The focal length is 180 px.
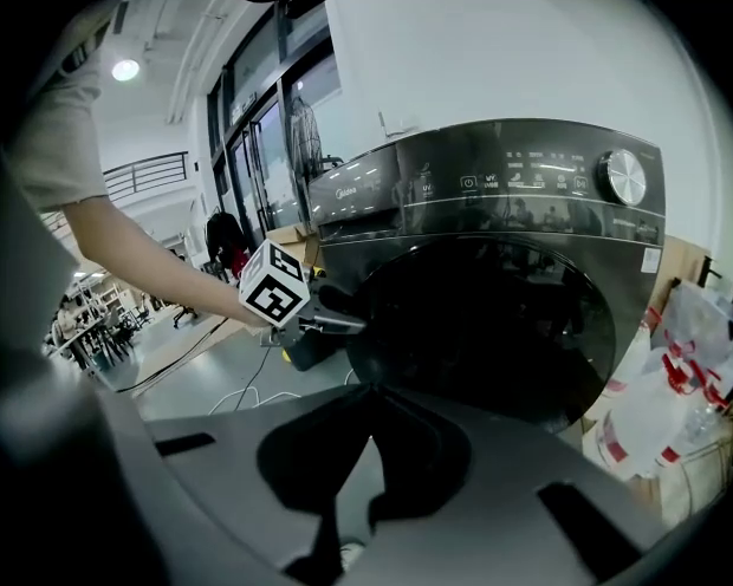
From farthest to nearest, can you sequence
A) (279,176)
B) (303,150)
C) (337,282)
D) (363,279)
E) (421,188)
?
(279,176), (303,150), (337,282), (363,279), (421,188)

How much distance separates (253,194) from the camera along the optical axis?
214.0cm

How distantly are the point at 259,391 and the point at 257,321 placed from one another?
994 millimetres

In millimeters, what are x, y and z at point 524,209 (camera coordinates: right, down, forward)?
(178, -96, 151)

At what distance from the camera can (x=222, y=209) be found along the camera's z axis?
3008 millimetres

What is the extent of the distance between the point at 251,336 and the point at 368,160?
1765mm

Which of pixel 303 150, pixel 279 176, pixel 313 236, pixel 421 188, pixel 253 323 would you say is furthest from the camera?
pixel 279 176

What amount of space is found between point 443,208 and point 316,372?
1074 millimetres

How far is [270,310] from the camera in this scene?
0.690 feet

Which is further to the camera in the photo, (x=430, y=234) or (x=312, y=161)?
(x=312, y=161)

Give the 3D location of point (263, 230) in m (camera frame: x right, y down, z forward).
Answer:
(-1.510, -0.909, 2.334)

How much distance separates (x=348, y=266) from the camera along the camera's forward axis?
1.139 feet

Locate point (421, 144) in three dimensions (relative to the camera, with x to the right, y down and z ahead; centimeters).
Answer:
(6.8, -18.9, 18.3)

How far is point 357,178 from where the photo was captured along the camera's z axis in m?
0.26

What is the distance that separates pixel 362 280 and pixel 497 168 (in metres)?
0.27

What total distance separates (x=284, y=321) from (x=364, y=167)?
254 millimetres

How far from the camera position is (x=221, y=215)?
2.31 meters

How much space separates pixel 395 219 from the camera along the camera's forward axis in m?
0.25

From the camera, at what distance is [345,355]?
1110 millimetres

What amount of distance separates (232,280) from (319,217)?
3.33 metres

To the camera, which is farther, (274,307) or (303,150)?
(303,150)

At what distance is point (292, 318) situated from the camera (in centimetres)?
23.3
